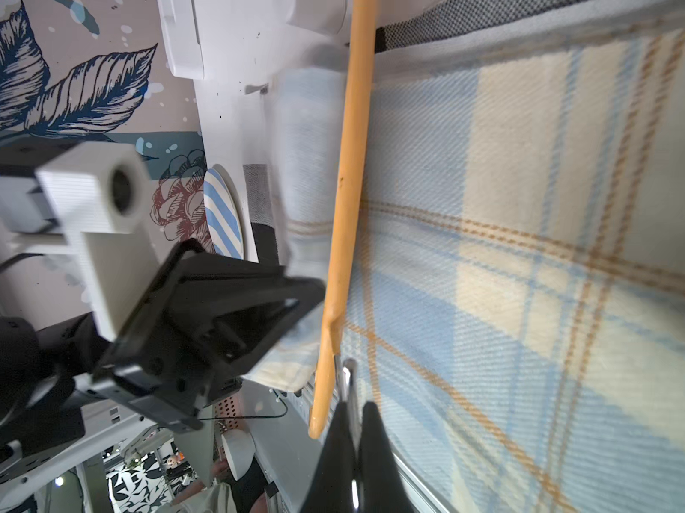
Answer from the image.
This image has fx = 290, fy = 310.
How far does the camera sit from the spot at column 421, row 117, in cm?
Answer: The spot at column 421, row 117 sits about 15 cm away.
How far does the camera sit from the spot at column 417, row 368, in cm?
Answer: The spot at column 417, row 368 sits about 19 cm away.
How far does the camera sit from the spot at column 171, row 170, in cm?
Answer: The spot at column 171, row 170 sits about 61 cm away.
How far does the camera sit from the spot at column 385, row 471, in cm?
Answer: The spot at column 385, row 471 sits about 7 cm away.
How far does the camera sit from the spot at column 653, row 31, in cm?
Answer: The spot at column 653, row 31 sits about 9 cm away.
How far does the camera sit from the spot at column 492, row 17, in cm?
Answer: The spot at column 492, row 17 sits about 12 cm away.
